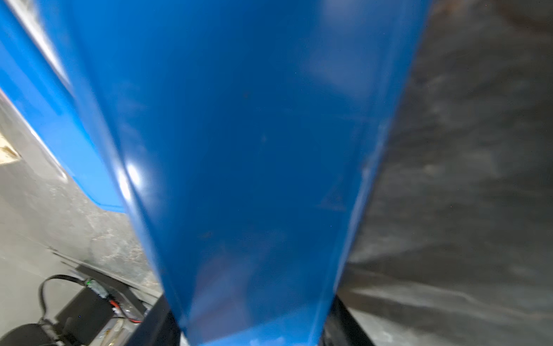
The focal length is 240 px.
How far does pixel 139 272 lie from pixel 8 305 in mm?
546

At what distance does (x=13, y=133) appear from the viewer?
0.169 meters

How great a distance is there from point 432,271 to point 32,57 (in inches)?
5.56

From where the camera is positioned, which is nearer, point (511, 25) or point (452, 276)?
point (511, 25)

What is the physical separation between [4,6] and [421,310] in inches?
6.65

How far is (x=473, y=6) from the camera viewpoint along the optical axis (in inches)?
1.54

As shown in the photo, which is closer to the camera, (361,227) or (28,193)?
(361,227)

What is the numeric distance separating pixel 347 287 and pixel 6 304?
758 millimetres

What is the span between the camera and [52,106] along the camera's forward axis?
3.25 inches

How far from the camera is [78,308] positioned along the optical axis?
12.41 inches

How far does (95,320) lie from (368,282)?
0.088 m

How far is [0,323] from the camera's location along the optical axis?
47.0cm

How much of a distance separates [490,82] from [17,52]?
13.4 cm

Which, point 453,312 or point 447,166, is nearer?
point 447,166

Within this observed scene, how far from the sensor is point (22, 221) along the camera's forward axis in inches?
19.30

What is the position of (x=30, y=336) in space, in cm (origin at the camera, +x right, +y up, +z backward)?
(-31.5, -19.5, -28.5)

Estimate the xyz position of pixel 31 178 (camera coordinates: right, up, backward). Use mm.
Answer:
(-256, -5, -225)

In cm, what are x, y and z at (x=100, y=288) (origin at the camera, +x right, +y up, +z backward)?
(-26.0, -15.8, -33.5)

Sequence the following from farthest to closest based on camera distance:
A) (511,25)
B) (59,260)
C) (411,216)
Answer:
1. (59,260)
2. (411,216)
3. (511,25)

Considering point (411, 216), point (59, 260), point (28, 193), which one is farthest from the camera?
point (59, 260)

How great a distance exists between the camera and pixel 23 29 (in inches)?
2.73

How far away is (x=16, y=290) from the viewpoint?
0.489m

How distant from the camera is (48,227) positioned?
352 mm
